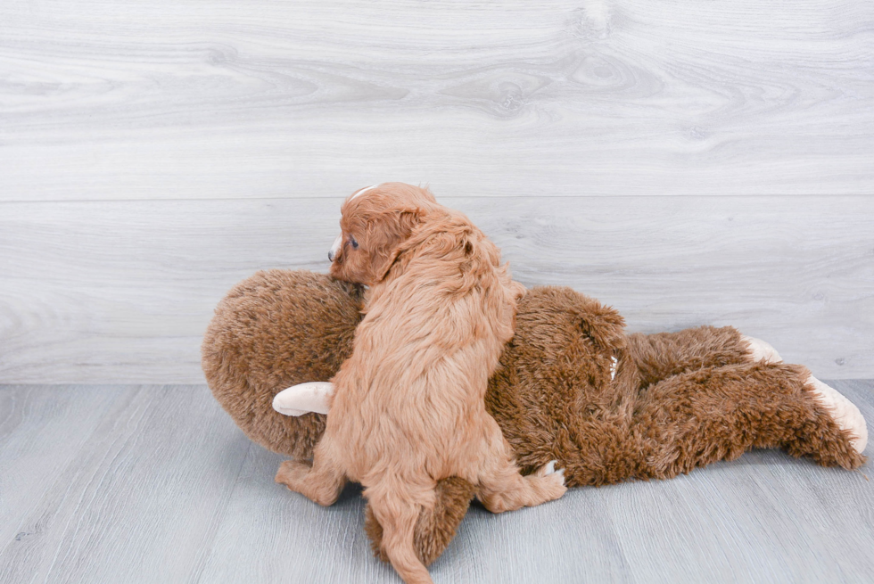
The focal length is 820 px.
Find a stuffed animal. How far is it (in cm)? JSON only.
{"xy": [537, 390], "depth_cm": 66.2}
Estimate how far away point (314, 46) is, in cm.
72.1
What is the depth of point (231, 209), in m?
0.769
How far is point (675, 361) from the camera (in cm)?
74.2
